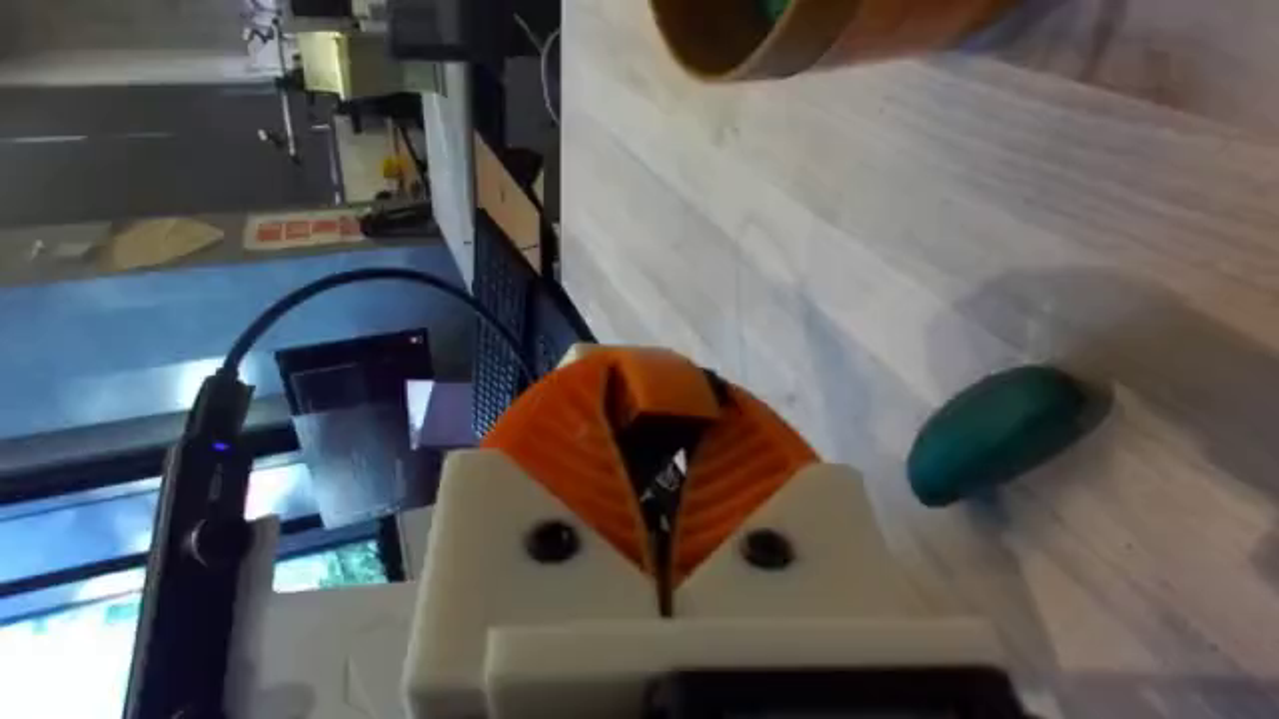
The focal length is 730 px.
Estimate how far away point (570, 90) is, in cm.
71.5
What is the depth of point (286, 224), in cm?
324.5
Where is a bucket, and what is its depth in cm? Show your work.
Location: (734, 38)
Endpoints: (666, 40), (960, 40)
Apparent size = 960 − 666 = 294 px
Actual size ≈ 10.2 cm
Distance from the camera = focal length × actual size / apparent size = 730 × 10.2 / 294 = 25.3 cm
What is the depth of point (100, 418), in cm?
257.2
